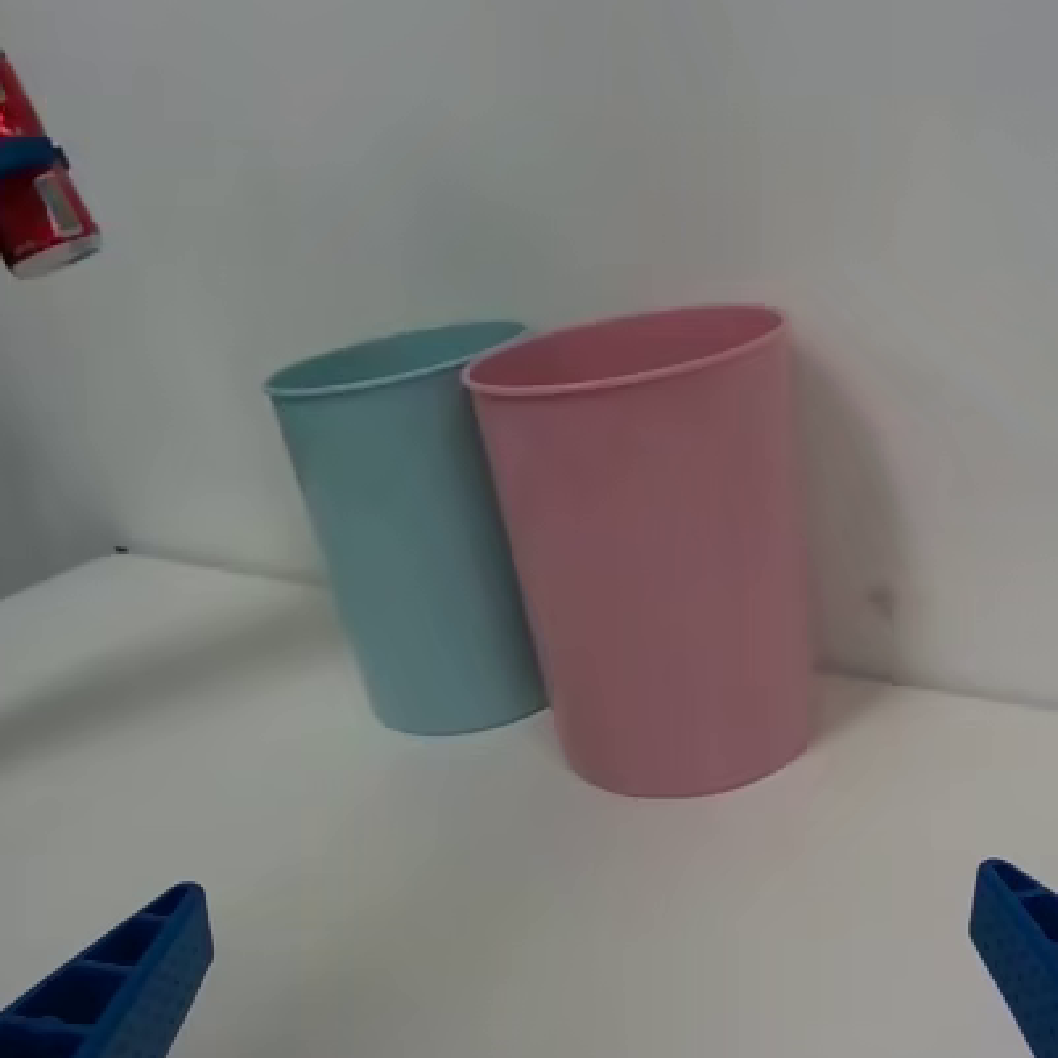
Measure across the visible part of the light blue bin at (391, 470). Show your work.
Actual size ≈ 26.5 cm
Opposite edges: (394, 335), (416, 732)
Size in the image = sqrt((416 - 394)^2 + (732 - 335)^2) = 398 px
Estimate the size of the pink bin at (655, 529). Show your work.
Actual size ≈ 27.0 cm
Opposite edges: (617, 317), (728, 787)
Size in the image = sqrt((728 - 617)^2 + (787 - 317)^2) = 483 px
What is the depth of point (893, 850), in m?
0.47
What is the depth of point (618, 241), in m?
0.60
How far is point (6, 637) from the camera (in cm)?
93.6
